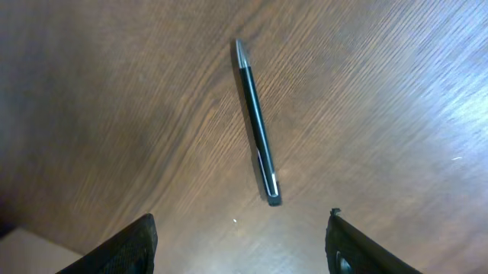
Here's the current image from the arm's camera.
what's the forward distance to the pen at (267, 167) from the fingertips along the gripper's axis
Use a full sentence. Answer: Counting only the direction the gripper points, the pen at (267, 167) is ahead of the jaw tips by 0.107 metres.
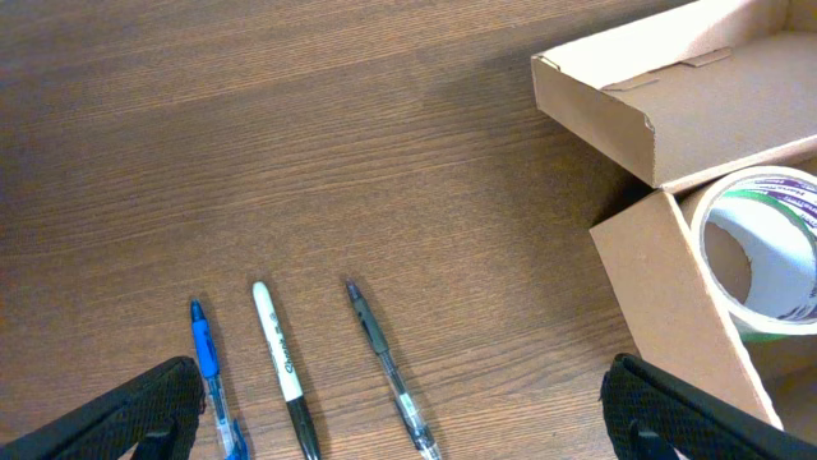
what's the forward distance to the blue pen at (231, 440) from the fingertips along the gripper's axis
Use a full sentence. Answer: Counting only the direction the gripper points, the blue pen at (231, 440) is ahead of the jaw tips by 0.121 metres.
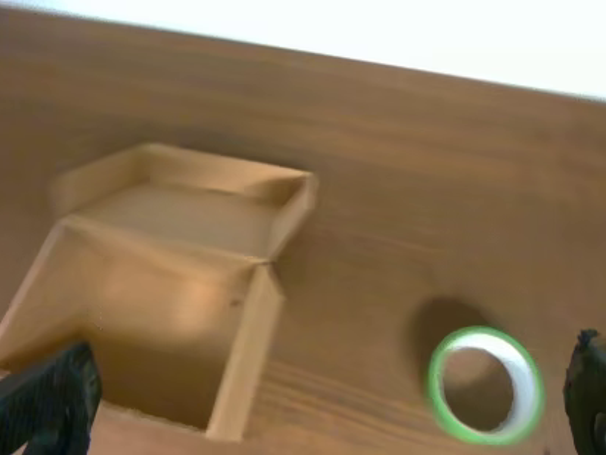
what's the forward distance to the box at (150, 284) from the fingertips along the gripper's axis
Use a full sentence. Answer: Counting only the direction the gripper points, the box at (150, 284) is ahead of the jaw tips by 0.333 metres.
